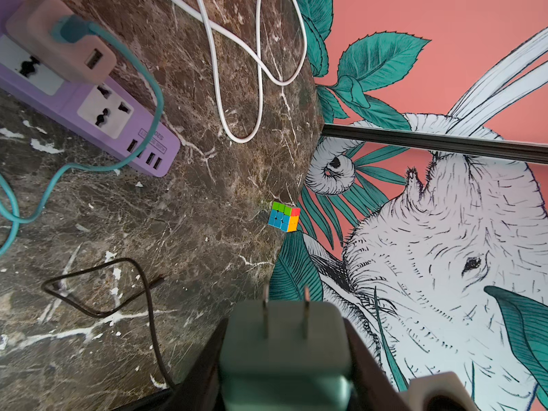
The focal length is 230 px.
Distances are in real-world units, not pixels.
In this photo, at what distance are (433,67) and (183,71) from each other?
1.805 ft

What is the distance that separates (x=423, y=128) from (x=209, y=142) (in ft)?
2.15

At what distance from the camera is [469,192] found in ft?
2.01

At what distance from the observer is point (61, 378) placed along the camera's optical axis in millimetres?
252

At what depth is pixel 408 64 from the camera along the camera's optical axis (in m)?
0.53

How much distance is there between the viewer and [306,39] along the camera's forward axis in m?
0.57

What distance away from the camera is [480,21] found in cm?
40.3

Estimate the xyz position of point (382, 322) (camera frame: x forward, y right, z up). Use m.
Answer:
(0.590, 0.281, -0.283)

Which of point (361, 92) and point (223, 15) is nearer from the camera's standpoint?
point (223, 15)

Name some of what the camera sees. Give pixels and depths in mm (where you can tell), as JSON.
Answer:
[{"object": "strip", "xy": [78, 107], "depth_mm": 187}, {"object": "thin black cable", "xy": [104, 285]}, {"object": "pink charger", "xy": [61, 46], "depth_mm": 136}, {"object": "mint-green plug adapter", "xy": [282, 342]}]

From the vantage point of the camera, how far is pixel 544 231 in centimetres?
51.7

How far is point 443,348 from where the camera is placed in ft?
1.72

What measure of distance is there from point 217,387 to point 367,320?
2.092ft

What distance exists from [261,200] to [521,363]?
24.97 inches

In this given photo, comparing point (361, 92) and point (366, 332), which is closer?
point (366, 332)

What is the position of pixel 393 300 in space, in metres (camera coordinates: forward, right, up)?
(0.597, 0.314, -0.235)

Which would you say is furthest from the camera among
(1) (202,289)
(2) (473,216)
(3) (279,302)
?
(2) (473,216)

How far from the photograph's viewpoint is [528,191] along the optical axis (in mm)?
557
